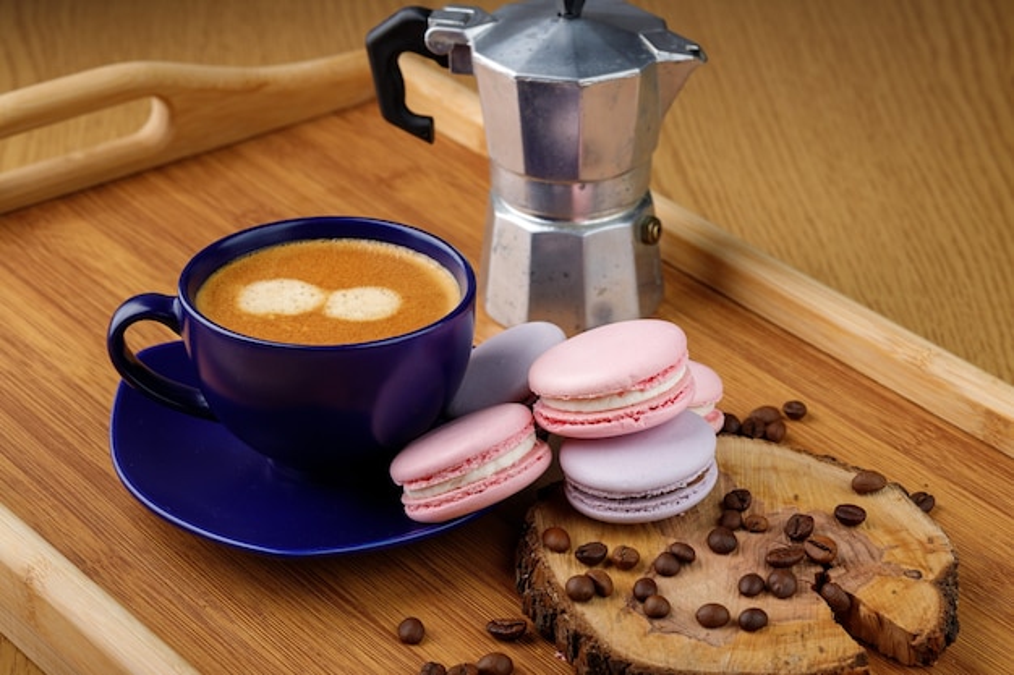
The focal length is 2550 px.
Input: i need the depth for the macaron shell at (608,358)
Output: 0.741 metres
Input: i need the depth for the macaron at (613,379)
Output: 0.730 metres
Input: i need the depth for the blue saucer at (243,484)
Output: 0.759 metres
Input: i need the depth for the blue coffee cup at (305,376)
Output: 0.718 metres
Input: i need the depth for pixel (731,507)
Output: 0.746 metres
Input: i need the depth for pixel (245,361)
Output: 0.719 metres
